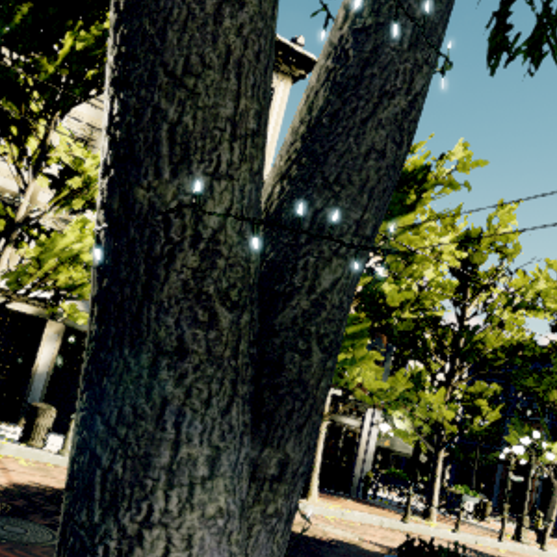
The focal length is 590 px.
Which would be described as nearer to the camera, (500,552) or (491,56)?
(491,56)

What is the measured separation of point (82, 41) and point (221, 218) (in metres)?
10.8

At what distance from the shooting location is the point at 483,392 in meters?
42.1

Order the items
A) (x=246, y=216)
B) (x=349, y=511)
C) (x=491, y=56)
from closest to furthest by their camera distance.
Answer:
(x=246, y=216), (x=491, y=56), (x=349, y=511)

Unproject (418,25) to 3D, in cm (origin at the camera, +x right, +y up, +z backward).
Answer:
(36, 67, -168)

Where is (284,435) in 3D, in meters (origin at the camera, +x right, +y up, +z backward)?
(0.01, -0.36, -1.36)

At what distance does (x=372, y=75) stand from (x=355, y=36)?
0.47 feet

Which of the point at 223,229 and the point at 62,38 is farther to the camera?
the point at 62,38

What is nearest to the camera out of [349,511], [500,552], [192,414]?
[192,414]

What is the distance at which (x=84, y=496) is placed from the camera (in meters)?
1.12

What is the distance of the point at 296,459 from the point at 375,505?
66.7 feet

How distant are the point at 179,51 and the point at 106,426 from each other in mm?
739

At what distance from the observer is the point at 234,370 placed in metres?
1.18

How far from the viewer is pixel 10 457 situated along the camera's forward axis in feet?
35.6

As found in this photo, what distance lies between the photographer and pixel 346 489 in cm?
2166

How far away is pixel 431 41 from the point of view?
188 centimetres

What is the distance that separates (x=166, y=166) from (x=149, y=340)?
336 mm

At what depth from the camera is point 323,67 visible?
1814 mm

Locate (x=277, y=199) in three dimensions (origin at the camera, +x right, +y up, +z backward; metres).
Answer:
(-0.01, 0.21, -1.62)

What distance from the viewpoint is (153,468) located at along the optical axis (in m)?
1.10

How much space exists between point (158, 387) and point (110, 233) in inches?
12.6

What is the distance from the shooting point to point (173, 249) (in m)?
1.13
